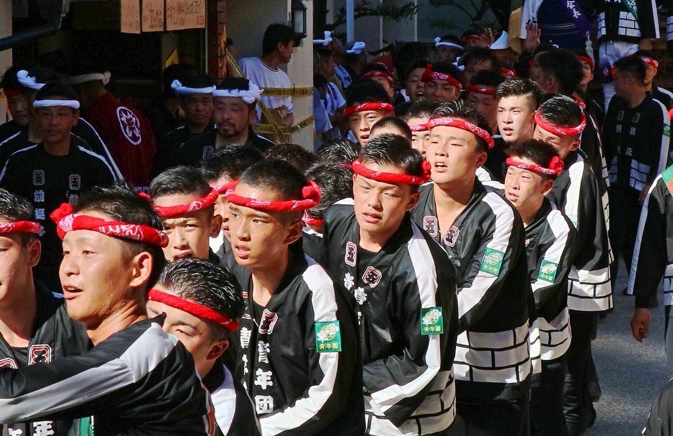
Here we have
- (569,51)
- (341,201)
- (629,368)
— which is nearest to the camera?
(341,201)

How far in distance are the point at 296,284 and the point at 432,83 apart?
6.94 meters

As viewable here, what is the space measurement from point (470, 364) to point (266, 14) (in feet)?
31.9

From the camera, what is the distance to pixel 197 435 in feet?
14.5

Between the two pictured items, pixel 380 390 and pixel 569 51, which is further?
pixel 569 51

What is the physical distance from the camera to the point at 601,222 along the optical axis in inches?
348

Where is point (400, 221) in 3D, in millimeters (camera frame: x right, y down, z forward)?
(233, 11, 6304)

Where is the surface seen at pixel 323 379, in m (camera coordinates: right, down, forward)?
(-0.04, 0.51, 5.55)

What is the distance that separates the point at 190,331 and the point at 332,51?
44.5ft

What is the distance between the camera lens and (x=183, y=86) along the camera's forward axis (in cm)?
1150

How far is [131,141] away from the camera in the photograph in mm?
11484

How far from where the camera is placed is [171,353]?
435 centimetres

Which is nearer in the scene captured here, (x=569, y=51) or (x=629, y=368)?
(x=629, y=368)

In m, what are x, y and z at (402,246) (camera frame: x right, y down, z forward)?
(0.24, 0.10, 6.25)

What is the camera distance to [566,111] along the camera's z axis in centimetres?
905

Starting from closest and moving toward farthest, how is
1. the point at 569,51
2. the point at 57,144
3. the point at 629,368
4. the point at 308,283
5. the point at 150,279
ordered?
the point at 150,279 → the point at 308,283 → the point at 57,144 → the point at 629,368 → the point at 569,51

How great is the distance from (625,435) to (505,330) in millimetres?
3213

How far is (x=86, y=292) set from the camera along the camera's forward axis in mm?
4603

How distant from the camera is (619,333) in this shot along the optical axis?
42.9ft

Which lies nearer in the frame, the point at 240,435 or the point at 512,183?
the point at 240,435

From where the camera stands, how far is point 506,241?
272 inches

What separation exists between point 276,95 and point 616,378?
467 centimetres

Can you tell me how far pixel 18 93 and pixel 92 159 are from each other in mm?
1875
